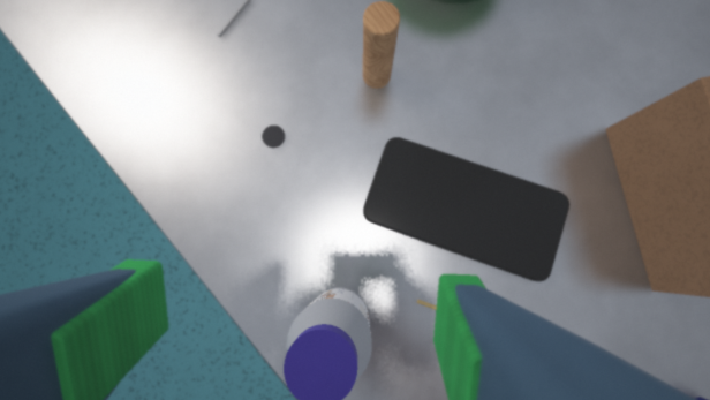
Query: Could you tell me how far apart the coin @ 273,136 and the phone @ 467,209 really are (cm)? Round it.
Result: 16
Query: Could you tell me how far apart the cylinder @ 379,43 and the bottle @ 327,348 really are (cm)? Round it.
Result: 19
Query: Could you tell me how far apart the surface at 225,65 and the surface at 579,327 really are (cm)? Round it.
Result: 35
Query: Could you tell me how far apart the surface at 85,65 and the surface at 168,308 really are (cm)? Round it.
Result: 90
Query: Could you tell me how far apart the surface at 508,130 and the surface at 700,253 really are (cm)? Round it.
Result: 15
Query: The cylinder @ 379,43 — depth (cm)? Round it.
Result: 25
